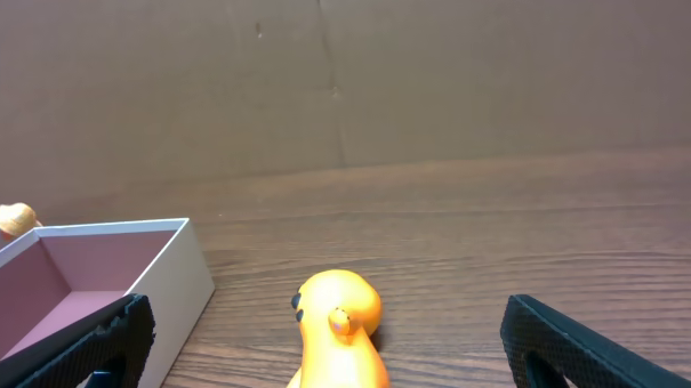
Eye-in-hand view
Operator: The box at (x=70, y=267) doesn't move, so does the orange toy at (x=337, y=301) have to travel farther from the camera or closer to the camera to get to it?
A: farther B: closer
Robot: A
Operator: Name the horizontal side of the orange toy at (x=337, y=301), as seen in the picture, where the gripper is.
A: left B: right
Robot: A
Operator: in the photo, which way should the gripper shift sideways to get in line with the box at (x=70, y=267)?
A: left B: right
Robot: A
